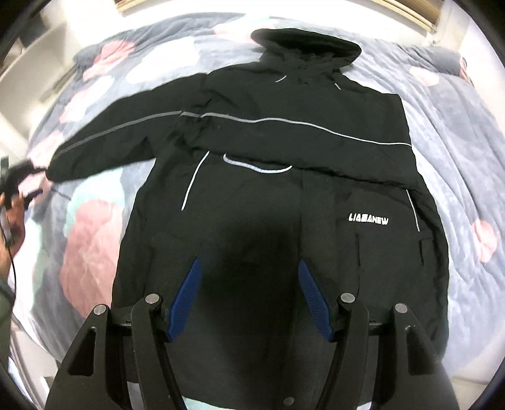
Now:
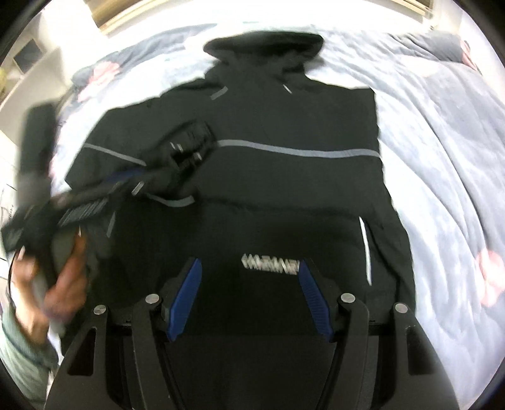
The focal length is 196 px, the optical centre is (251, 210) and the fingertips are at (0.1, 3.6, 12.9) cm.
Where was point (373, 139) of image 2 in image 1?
[405, 134]
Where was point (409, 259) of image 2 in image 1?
[438, 217]
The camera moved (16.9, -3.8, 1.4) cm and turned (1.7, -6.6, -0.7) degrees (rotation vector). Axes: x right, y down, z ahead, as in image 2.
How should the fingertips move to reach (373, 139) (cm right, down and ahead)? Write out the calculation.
In image 1: (405, 134)
Lens distortion: too large to triangulate
Depth ≈ 25.0 cm
Right of the camera ≈ 19.3 cm
Down from the camera ≈ -11.1 cm
Offset = (right, down, depth) - fingertips = (19.3, -11.1, 25.0) - (0.1, 3.6, 12.9) = (19.2, -14.7, 12.1) cm
Between the fingers? no
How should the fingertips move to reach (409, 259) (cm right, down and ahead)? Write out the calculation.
In image 1: (438, 217)
Lens distortion: too large to triangulate
Depth ≈ 18.0 cm
Right of the camera ≈ 19.8 cm
Down from the camera ≈ 6.2 cm
Offset = (right, down, depth) - fingertips = (19.8, 6.2, 18.0) - (0.1, 3.6, 12.9) = (19.7, 2.6, 5.1) cm
Between the fingers? no
